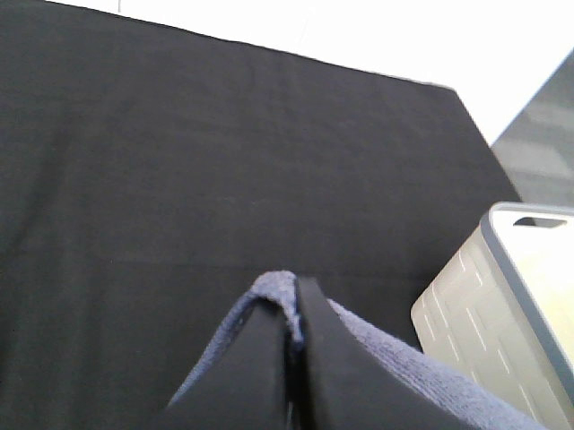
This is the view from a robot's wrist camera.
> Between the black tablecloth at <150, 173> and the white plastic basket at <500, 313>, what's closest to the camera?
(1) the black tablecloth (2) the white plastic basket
2
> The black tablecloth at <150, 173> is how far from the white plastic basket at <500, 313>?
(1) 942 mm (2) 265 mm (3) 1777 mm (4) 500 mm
4
